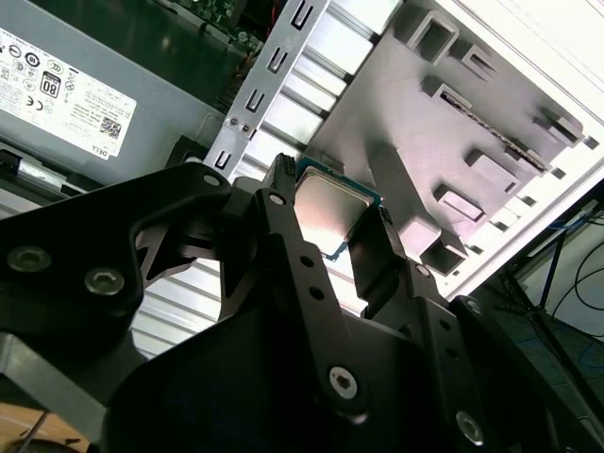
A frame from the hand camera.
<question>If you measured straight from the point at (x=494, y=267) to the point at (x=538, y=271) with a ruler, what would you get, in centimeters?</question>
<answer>About 110.0 cm</answer>
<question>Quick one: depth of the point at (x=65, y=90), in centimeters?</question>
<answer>About 19.5 cm</answer>
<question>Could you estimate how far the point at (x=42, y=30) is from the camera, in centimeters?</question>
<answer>About 18.0 cm</answer>
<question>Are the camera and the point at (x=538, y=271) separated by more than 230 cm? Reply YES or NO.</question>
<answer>NO</answer>
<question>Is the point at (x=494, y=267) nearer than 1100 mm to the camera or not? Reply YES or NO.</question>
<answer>YES</answer>
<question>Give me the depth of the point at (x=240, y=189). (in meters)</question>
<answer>About 0.122 m</answer>
